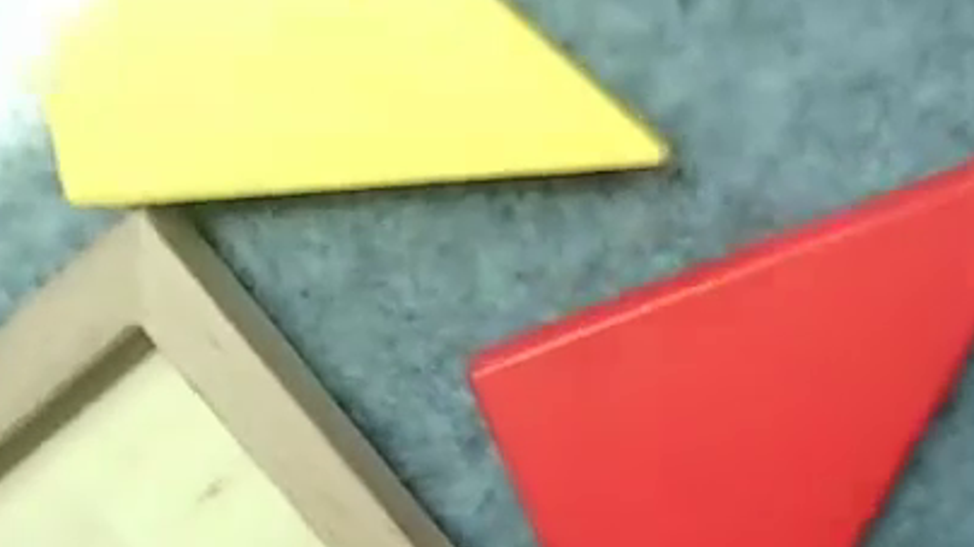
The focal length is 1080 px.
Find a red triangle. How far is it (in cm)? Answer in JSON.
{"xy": [767, 451], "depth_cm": 12.2}
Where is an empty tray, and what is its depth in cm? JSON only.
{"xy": [288, 403], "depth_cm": 12.9}
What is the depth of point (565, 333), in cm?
12.2
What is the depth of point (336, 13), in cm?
11.5
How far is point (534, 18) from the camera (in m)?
0.121
